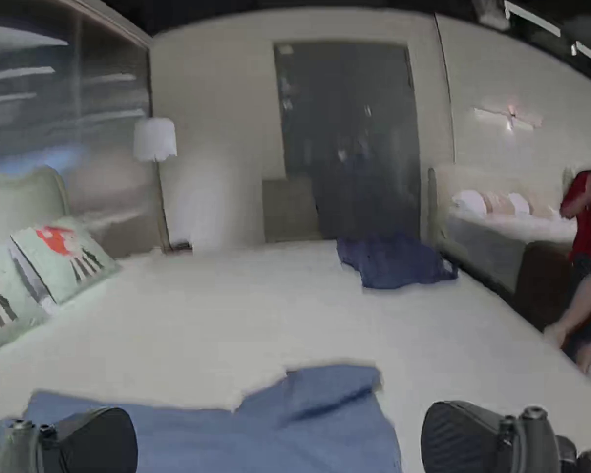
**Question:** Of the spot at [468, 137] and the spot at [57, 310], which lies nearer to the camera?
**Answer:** the spot at [57, 310]

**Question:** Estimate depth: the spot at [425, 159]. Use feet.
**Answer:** 9.1 ft

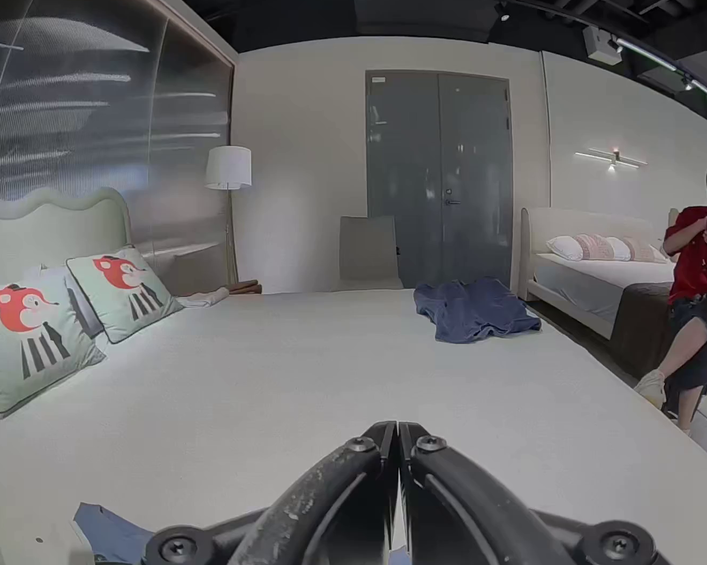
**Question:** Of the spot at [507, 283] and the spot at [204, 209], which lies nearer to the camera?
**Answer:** the spot at [204, 209]

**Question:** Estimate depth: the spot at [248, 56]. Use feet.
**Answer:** 8.5 ft

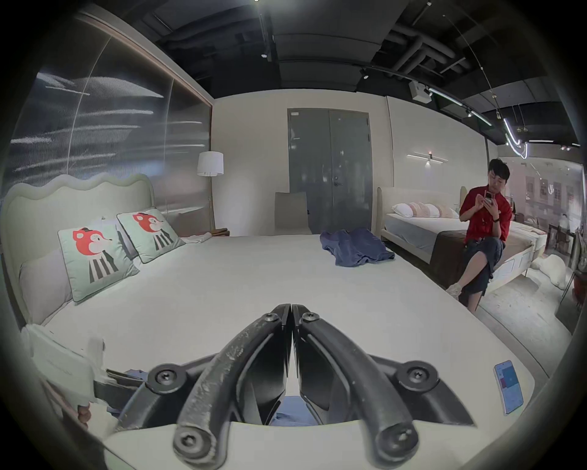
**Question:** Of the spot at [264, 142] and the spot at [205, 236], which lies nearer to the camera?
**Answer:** the spot at [205, 236]

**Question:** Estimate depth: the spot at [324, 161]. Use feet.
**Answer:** 8.8 ft

